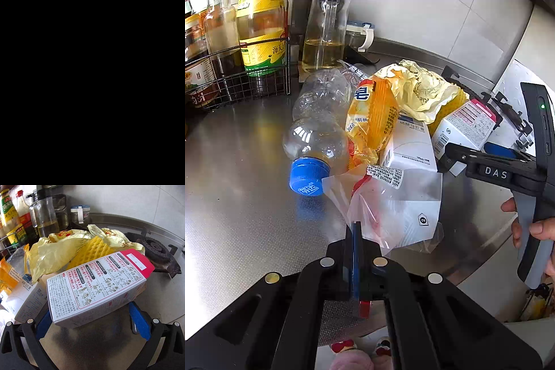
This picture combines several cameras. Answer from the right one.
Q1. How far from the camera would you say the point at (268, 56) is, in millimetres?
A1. 157

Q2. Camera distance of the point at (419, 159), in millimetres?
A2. 151

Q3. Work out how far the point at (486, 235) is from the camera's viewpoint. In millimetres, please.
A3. 187

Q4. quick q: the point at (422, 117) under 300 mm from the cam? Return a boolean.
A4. true

